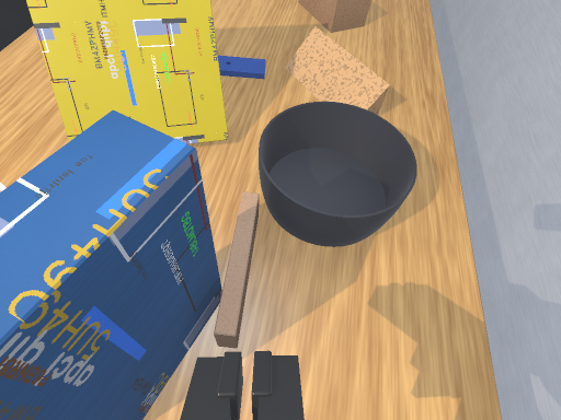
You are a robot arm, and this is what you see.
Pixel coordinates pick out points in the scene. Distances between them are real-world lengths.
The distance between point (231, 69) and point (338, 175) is 20.7 cm.
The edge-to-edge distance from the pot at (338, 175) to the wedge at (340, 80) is 4.1 cm.
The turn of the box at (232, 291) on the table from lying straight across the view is 85°.
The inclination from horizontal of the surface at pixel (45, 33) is 55°.
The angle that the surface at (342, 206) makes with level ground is 0°.
